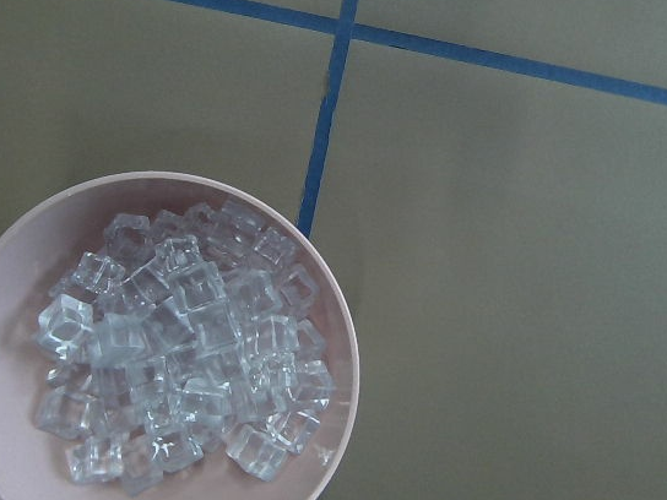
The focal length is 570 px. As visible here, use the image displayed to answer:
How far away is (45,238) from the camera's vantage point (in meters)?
0.295

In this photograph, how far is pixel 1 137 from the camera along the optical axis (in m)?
0.362

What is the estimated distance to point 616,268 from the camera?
0.381 meters

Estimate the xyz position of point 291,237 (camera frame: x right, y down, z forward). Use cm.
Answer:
(-2.1, -0.6, 28.4)

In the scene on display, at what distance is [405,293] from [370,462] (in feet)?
0.380

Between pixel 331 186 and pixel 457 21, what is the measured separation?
135 mm

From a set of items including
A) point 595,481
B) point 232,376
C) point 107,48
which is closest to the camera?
point 232,376

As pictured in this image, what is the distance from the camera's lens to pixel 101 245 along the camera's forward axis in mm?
327

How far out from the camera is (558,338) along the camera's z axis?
382mm

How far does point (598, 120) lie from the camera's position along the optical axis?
1.231 ft

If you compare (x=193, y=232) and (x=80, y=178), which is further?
(x=80, y=178)

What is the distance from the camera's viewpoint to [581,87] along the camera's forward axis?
374 millimetres

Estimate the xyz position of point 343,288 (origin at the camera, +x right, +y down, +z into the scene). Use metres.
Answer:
(0.007, 0.026, 0.376)

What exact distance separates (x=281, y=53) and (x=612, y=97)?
21.9 centimetres

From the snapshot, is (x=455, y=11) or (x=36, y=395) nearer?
(x=36, y=395)

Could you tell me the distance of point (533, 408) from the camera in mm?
384

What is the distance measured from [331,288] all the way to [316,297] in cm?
4.1

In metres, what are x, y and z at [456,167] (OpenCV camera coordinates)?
(0.081, -0.054, 0.374)

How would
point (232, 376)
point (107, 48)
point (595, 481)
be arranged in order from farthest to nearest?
point (595, 481), point (107, 48), point (232, 376)

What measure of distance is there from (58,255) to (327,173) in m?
0.170

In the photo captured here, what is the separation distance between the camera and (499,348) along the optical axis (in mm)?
381

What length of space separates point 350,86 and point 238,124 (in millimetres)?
77

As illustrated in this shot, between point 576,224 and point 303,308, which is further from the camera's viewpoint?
point 576,224
